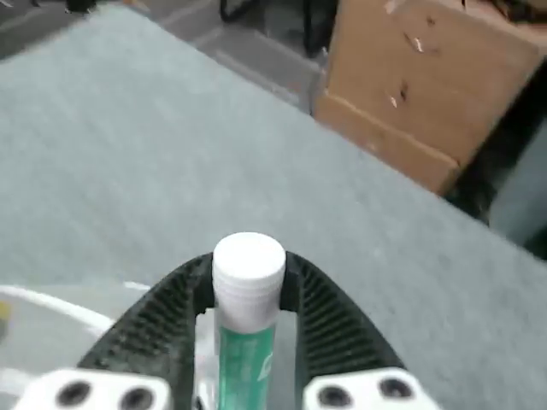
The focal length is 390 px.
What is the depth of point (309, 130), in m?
0.498
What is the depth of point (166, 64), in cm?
54.5
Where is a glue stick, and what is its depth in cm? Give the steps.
Pixel: (248, 258)
Opposite edges: (217, 321), (275, 321)
Size in the image = 275 - 217 = 58 px
Real size ≈ 1.9 cm
Distance = focal length · real size / size in the image = 390 · 1.9 / 58 = 12.8 cm
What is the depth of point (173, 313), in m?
0.098
